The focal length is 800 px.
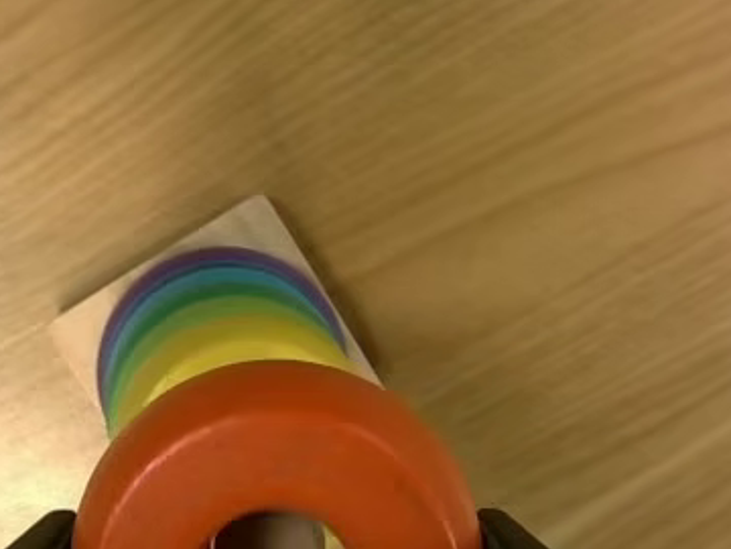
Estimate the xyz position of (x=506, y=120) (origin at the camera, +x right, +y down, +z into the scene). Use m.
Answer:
(0.050, -0.055, 0.295)

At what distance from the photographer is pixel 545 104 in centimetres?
29.8

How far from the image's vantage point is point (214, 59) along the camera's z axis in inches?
10.68

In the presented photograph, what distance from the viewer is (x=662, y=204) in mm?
310

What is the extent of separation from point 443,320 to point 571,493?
8.3 centimetres

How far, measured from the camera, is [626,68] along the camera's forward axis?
1.000ft

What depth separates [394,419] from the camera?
0.081m

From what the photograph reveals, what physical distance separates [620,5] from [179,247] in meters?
0.184

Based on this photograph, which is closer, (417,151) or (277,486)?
(277,486)

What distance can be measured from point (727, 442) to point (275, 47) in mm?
226

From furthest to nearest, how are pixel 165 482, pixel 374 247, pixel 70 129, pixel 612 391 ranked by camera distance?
pixel 612 391 > pixel 374 247 > pixel 70 129 > pixel 165 482

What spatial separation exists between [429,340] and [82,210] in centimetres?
13.1

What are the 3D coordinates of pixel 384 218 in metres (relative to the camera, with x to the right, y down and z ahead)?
(0.006, -0.020, 0.287)

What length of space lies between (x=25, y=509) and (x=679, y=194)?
264 mm

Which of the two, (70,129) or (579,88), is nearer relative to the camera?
(70,129)

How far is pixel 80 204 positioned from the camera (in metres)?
0.263

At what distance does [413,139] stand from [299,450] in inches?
8.75

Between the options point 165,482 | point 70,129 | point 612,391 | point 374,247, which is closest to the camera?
point 165,482

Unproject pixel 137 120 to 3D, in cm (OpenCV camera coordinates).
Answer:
(-7.8, -5.3, 26.6)

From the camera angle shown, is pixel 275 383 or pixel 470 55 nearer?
pixel 275 383

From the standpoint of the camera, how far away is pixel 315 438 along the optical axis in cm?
7.7

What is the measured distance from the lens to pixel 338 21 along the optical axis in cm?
28.0

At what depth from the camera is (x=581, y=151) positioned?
0.991 feet
